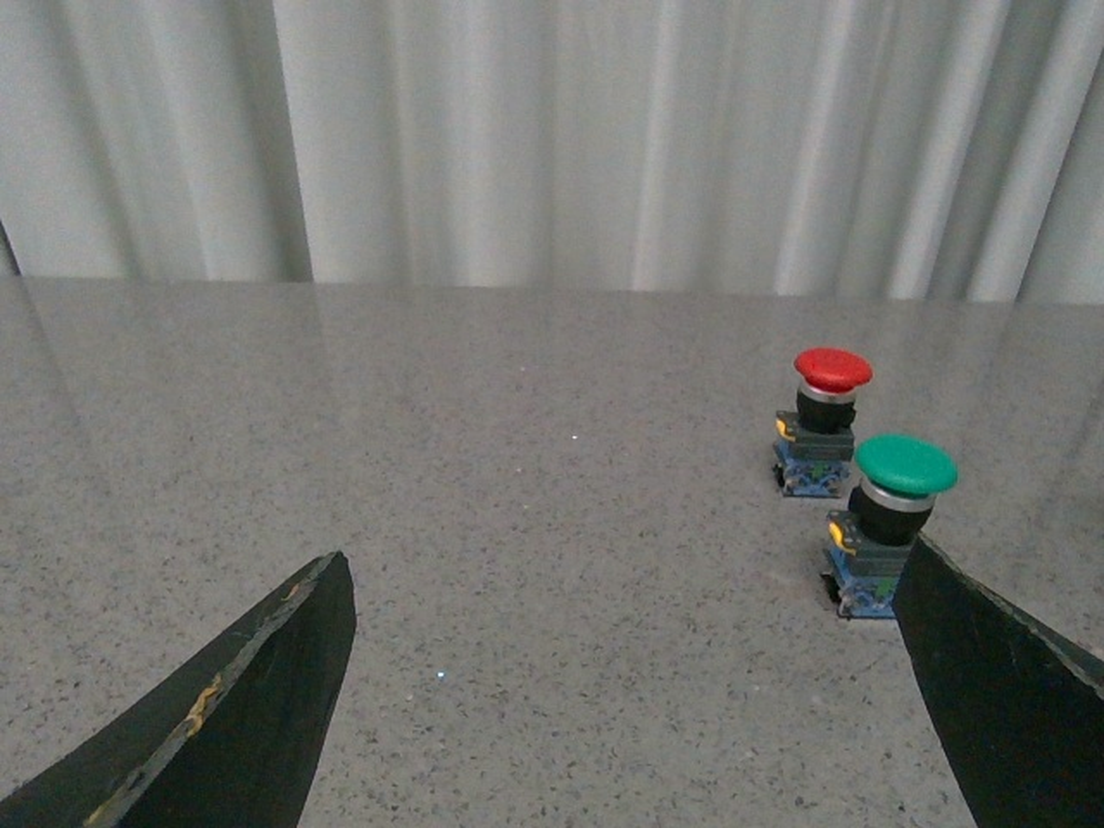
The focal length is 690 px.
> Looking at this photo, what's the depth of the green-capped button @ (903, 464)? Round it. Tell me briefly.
Somewhere near 11 inches.
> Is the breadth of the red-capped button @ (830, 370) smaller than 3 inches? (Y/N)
Y
